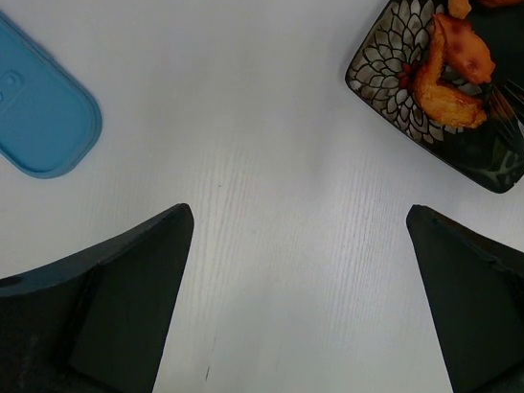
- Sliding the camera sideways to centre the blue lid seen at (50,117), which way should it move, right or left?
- left
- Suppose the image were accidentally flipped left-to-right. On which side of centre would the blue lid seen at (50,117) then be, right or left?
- right
